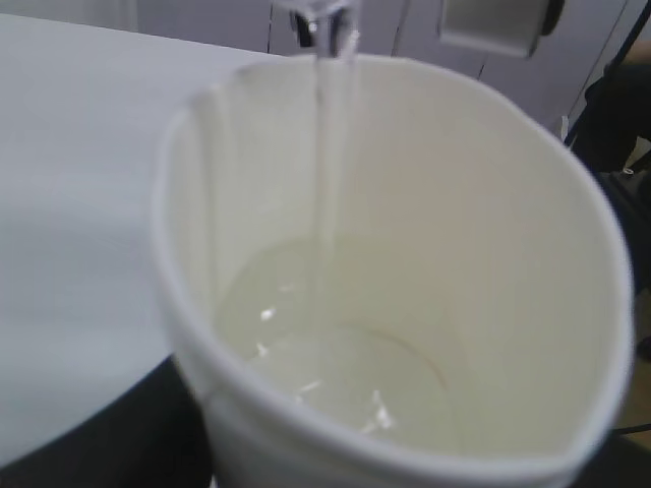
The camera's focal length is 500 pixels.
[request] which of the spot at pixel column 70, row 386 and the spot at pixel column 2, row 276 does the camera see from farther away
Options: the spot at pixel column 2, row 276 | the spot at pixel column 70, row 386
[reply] the spot at pixel column 2, row 276
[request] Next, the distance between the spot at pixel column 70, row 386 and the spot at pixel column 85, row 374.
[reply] 0.007 m
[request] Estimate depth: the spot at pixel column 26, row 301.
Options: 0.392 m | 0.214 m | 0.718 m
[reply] 0.214 m
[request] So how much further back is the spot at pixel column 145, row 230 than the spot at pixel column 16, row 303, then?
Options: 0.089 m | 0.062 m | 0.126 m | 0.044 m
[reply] 0.044 m
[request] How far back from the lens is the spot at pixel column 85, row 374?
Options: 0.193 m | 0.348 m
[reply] 0.193 m
